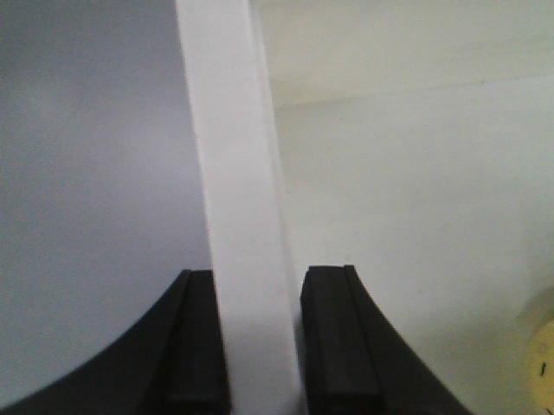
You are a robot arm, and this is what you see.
Work out how far the wall at (259, 345) is from the camera's viewpoint.
about 86 mm
Depth-wise, which is further back, the spot at (287, 345) or the spot at (511, 256)?
the spot at (511, 256)
Could you estimate how far the spot at (251, 202) is from the camera?
about 95 mm
How far from the camera would you say the spot at (237, 300) is?
about 89 mm
Please compute the straight-line distance between the spot at (251, 202) and the wall at (259, 345).
about 30 mm
Is it the spot at (364, 205) or the spot at (203, 374) that's farther from the camera?
the spot at (364, 205)
